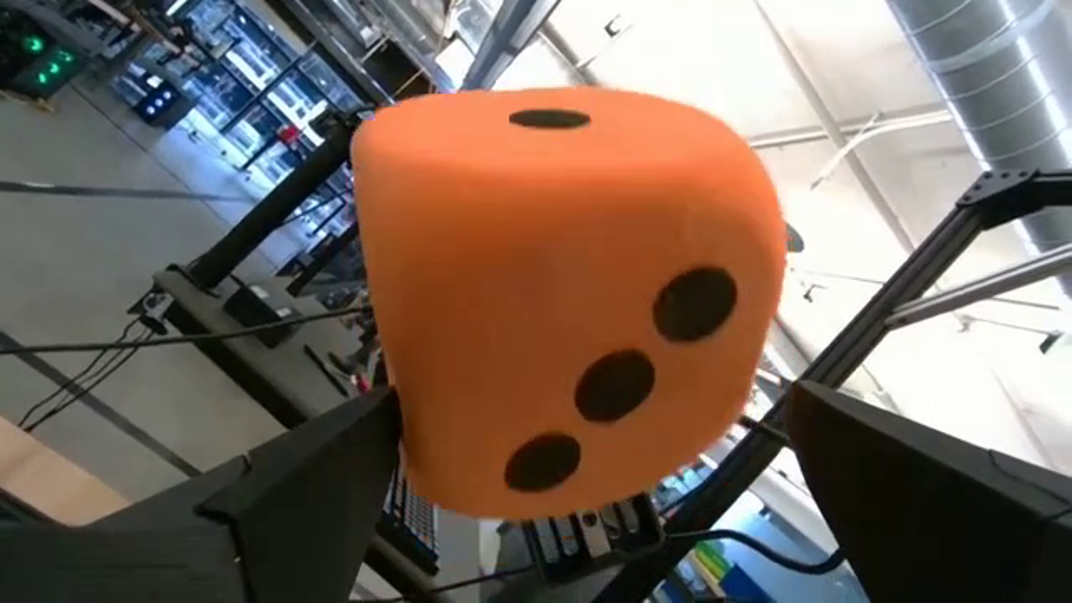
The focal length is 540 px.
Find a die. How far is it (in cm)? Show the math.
Position in the image: (570, 287)
Edge pixels: (377, 320), (785, 269)
Span in the image = sqrt((785 - 377)**2 + (320 - 269)**2) = 411 px
True span ~ 7.3 cm
Depth = focal length * true span / span in the image = 540 * 7.3 / 411 = 9.6 cm
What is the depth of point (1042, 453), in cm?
319.0
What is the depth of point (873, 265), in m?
3.336
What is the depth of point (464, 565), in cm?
103.0
